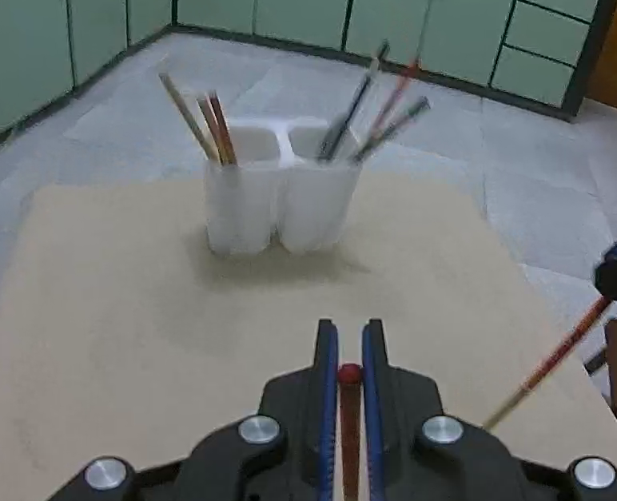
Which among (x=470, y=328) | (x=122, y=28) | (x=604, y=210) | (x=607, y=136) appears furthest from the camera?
(x=607, y=136)

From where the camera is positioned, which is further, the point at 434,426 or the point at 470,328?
the point at 470,328

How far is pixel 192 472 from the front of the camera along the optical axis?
7.1 cm

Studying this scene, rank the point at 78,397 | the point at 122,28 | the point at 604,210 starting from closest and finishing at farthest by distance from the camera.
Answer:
the point at 78,397 < the point at 604,210 < the point at 122,28

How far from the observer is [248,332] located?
0.442 meters

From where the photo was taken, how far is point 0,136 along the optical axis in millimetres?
1467

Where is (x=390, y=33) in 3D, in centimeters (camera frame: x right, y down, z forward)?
(37.4, -101.4, 212.8)

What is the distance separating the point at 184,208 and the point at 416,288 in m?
0.276

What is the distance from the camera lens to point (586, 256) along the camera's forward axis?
1384mm

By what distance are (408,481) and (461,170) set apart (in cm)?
169.8

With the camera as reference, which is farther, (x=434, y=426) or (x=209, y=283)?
(x=209, y=283)

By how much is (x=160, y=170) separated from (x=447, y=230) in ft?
3.642

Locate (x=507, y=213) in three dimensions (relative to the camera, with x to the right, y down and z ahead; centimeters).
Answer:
(64.2, -11.5, 150.2)

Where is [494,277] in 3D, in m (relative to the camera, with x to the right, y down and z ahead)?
(0.209, 0.033, 0.529)

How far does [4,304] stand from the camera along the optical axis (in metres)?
0.422

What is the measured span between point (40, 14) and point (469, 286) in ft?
5.466

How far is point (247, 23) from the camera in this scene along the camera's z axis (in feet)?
7.500

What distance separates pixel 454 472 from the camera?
0.072 m

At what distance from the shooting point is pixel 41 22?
1.419 m

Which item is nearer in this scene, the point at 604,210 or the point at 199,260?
the point at 199,260

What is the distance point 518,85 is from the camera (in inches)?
82.74

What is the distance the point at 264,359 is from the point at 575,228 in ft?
4.700

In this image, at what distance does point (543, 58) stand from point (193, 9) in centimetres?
177.1
